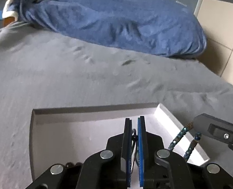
(1) the camera and pixel (209, 121) more than 6.6 centimetres apart?
Solution: yes
(2) What distance separates the shallow white cardboard tray seen at (94, 117) from the camera in cm? A rough figure will do.
Solution: 33 centimetres, roughly.
(3) Depth to pixel (91, 151), please. [cm] A rough figure will do.
Solution: It's roughly 27 centimetres from the lens.
(4) Is it pixel (52, 149) or pixel (15, 20) that's closer to the camera?
Solution: That would be pixel (52, 149).
(5) Which is the far one, pixel (28, 5) or pixel (192, 35)?
Solution: Pixel (192, 35) is further away.
